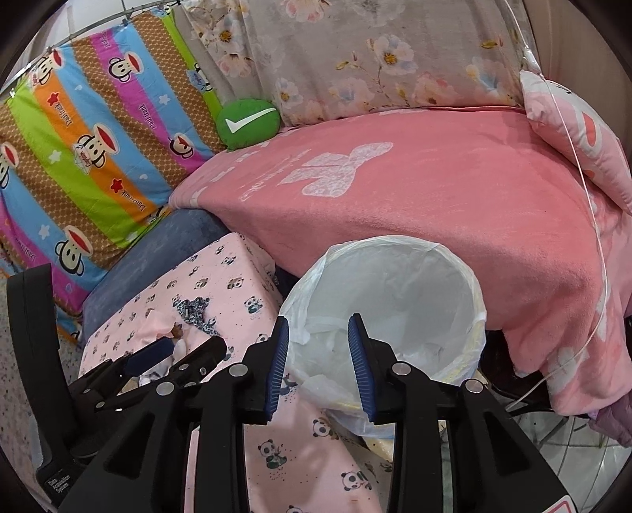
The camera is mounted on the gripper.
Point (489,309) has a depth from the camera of 32.1 centimeters.
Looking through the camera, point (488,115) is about 52.5 centimeters away.
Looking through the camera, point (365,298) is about 42.9 centimeters away.
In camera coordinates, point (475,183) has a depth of 33.6 centimeters.
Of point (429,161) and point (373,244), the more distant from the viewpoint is point (429,161).
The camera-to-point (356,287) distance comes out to 41.1 centimeters.
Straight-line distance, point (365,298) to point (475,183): 28.4 centimeters.
